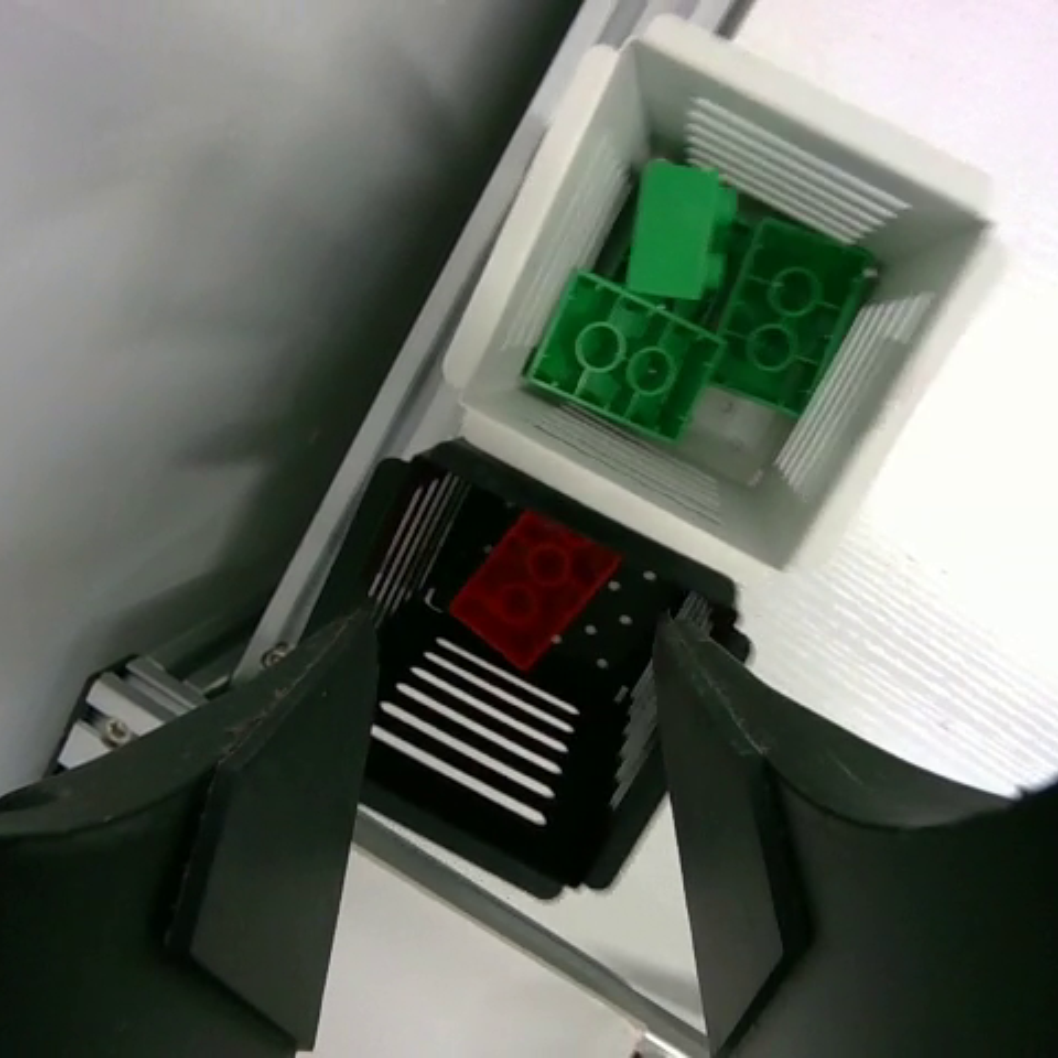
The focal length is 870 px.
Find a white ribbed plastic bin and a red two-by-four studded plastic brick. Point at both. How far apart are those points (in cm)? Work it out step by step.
White ribbed plastic bin: pixel (878, 181), depth ≈ 16.1 cm
Red two-by-four studded plastic brick: pixel (545, 571), depth ≈ 26.7 cm
Offset across the image ≈ 10.1 cm
Depth offset = 26.7 − 16.1 = 10.6 cm
Straight-line distance = √(offset across the image² + depth offset²) = √(10.1² + 10.6²) = 14.6 cm
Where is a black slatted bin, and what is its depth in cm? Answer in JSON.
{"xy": [530, 770], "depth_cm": 22.8}
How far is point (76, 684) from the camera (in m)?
0.357
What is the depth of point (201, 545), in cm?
40.0
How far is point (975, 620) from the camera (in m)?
0.267
